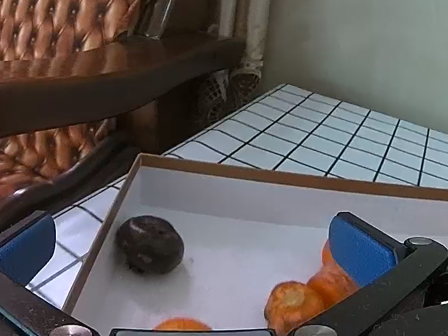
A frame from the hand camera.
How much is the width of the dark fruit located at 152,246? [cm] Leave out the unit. 3.7
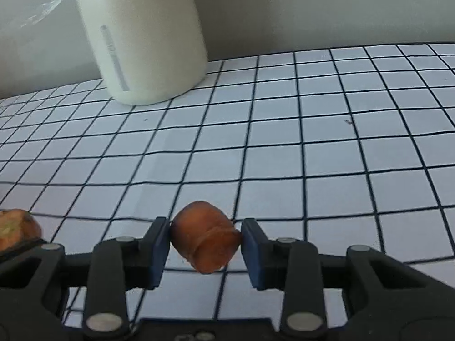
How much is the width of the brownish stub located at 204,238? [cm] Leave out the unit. 2.9
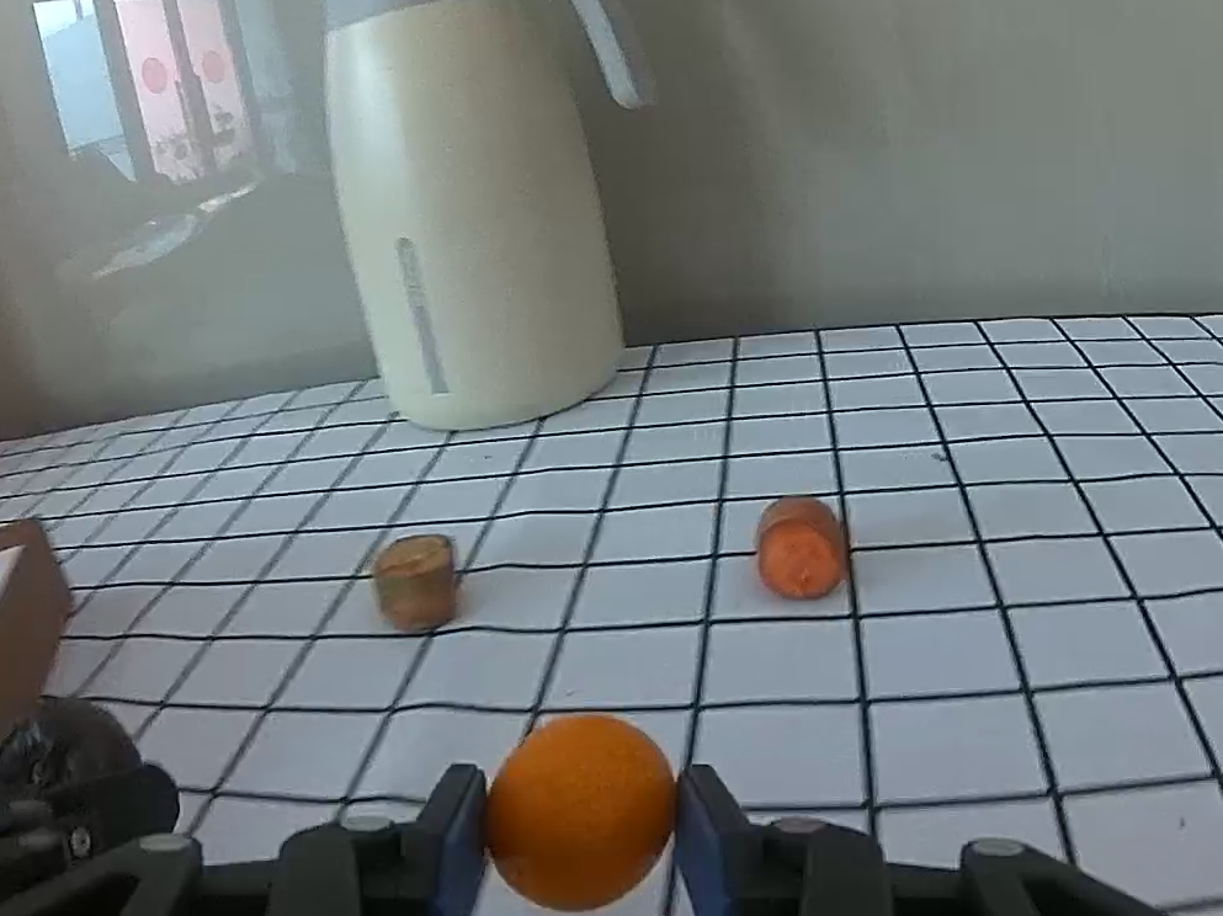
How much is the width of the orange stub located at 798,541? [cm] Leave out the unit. 2.8
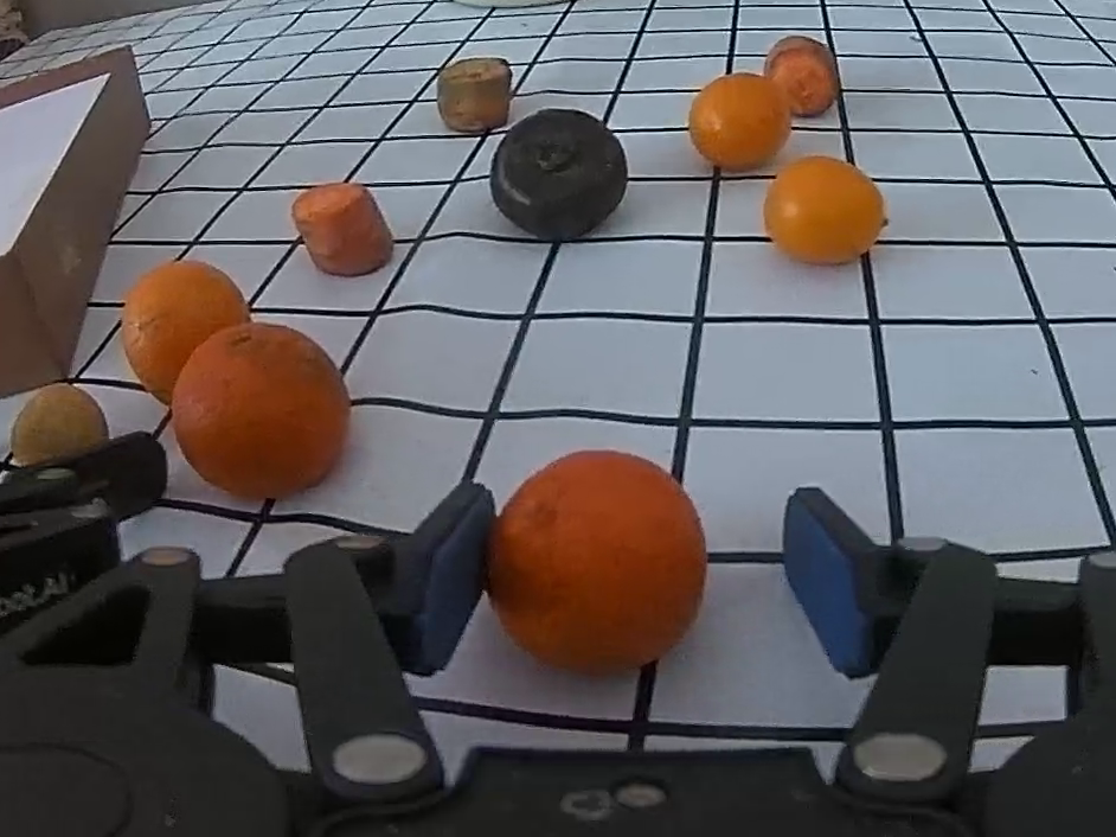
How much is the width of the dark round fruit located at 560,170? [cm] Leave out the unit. 4.1
